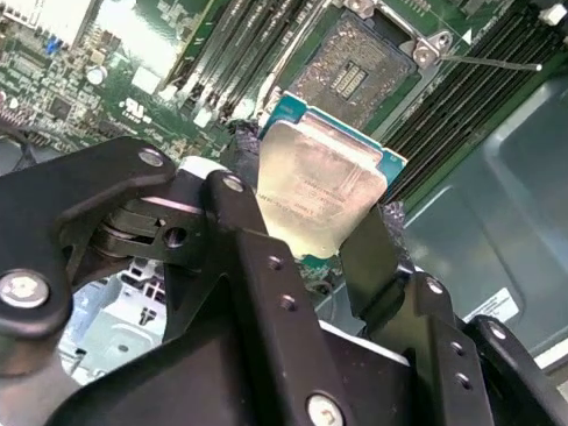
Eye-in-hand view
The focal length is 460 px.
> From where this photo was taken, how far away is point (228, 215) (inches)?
3.8 in, roughly.
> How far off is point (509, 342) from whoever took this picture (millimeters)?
About 110 mm.
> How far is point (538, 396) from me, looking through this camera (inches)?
Roughly 3.7 in from the viewpoint.
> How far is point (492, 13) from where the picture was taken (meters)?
The camera is 0.245 m from point (492, 13).
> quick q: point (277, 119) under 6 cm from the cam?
No.
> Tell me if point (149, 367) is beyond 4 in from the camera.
No.
